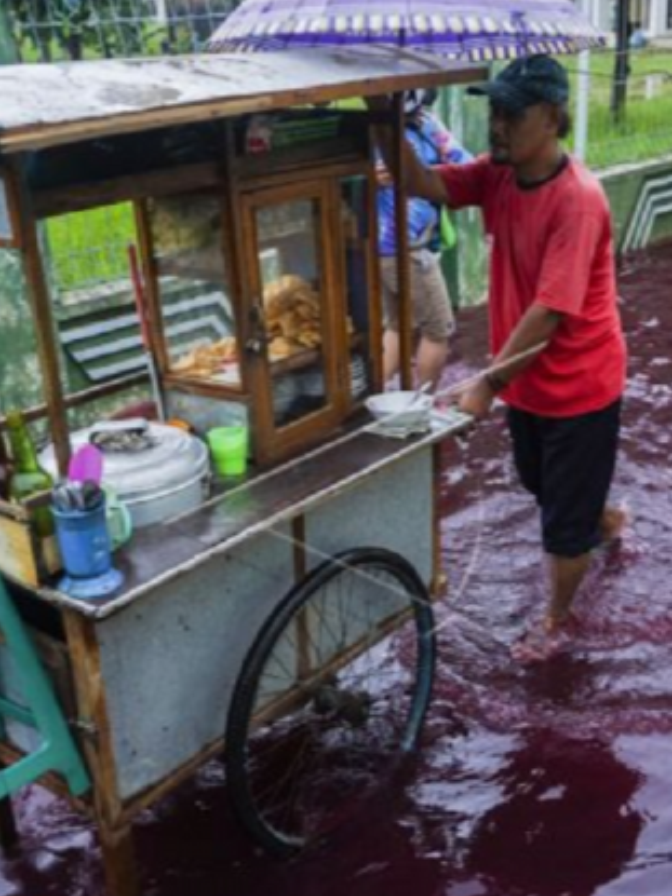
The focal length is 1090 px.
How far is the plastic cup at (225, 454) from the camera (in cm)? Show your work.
Edges: (228, 425), (228, 478)
Actual size ≈ 13.6 cm
Size in pixels = 478 - 425 = 53 px
Depth = focal length × actual size / size in pixels = 1090 × 13.6 / 53 = 279.7 cm
